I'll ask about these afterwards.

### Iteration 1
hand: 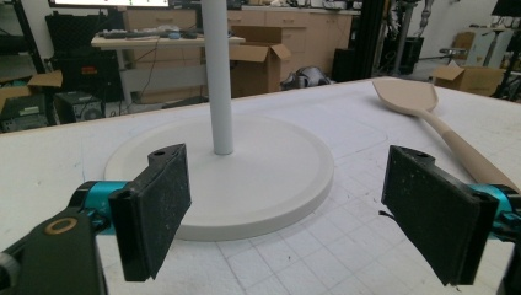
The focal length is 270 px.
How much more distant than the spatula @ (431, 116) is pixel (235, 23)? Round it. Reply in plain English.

Along the viewing axis, pixel (235, 23) lies beyond the spatula @ (431, 116) by 2.2 metres.

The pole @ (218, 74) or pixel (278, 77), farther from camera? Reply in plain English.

Looking at the pole @ (218, 74) and pixel (278, 77), the one further back is pixel (278, 77).

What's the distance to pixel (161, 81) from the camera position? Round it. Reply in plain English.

As far as I can tell, pixel (161, 81) is 1.9 metres from the camera.


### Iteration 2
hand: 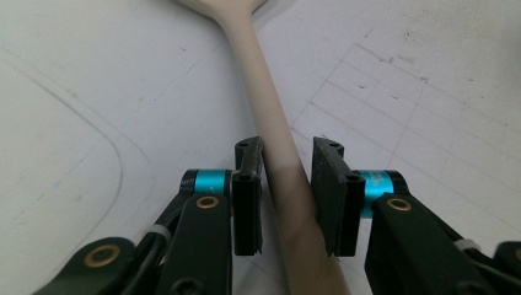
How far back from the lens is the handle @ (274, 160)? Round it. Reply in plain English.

The handle @ (274, 160) has a depth from the camera of 0.1 metres.

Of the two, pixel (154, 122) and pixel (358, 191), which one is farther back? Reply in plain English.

Of pixel (154, 122) and pixel (358, 191), the more distant from the viewpoint is pixel (154, 122).

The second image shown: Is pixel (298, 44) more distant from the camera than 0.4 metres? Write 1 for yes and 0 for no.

0

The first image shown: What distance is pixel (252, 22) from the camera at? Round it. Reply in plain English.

Pixel (252, 22) lies at roughly 2.7 metres from the camera.


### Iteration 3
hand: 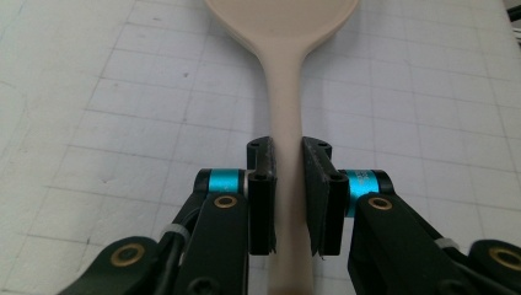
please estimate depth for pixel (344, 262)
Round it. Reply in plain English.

The z-distance from the camera to pixel (344, 262) is 0.1 metres.

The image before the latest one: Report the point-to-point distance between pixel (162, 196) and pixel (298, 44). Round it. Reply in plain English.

Pixel (298, 44) lies at a distance from pixel (162, 196) of about 0.1 metres.

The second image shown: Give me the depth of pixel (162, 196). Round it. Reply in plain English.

In camera coordinates, pixel (162, 196) has a depth of 0.1 metres.

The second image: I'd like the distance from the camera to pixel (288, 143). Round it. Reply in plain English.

Pixel (288, 143) is at a depth of 0.1 metres.

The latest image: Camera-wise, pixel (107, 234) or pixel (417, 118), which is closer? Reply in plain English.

Measured from the camera, the closer of pixel (107, 234) and pixel (417, 118) is pixel (107, 234).

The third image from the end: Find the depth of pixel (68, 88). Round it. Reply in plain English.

Pixel (68, 88) sits 2.3 metres from the camera.

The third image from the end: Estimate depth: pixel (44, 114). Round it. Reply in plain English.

The distance between the camera and pixel (44, 114) comes out to 1.2 metres.

